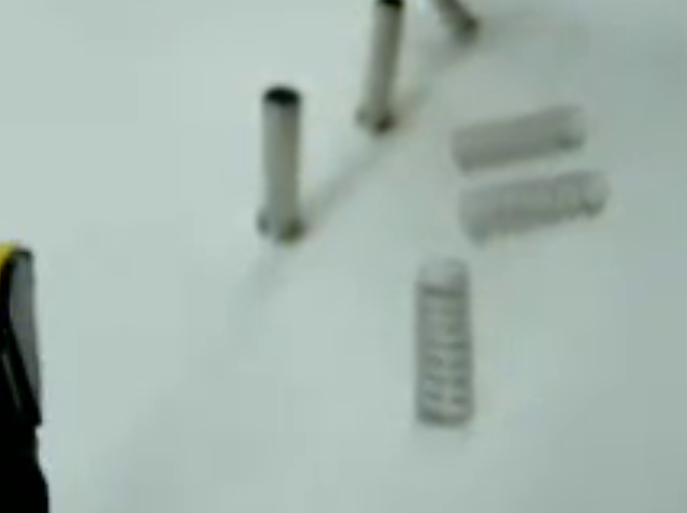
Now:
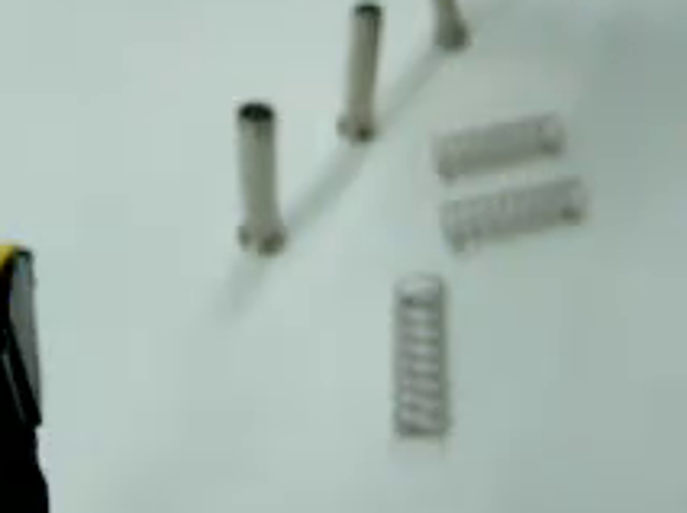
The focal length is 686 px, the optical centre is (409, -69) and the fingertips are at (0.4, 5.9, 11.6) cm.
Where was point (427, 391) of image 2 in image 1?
[451, 379]
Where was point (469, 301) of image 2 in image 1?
[490, 291]
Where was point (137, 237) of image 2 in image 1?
[153, 225]
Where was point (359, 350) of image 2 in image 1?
[377, 339]
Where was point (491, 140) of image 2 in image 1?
[511, 132]
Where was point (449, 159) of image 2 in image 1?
[469, 150]
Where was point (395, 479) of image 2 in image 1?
[414, 470]
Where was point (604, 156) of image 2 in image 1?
[622, 150]
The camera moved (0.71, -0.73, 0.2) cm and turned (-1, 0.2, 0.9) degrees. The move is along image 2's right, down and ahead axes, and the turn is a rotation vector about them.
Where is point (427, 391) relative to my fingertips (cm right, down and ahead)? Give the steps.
Same point in image 1: (451, 379)
Lens distortion: too large to triangulate
Estimated depth ≈ 16.6 cm
Right of the camera ≈ 0.5 cm
Down from the camera ≈ 13.3 cm
From the fingertips = (right, down, depth) - fingertips = (0.5, 13.3, 16.6) - (0.4, 5.9, 11.6) = (0.1, 7.4, 5.0) cm
If I closed now, would that point be between the fingertips? no
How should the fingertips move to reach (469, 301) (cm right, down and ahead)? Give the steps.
Same point in image 1: (490, 291)
Lens distortion: too large to triangulate
Estimated depth ≈ 19.8 cm
Right of the camera ≈ 1.9 cm
Down from the camera ≈ 12.0 cm
From the fingertips = (right, down, depth) - fingertips = (1.9, 12.0, 19.8) - (0.4, 5.9, 11.6) = (1.5, 6.1, 8.2) cm
If I closed now, would that point be between the fingertips? no
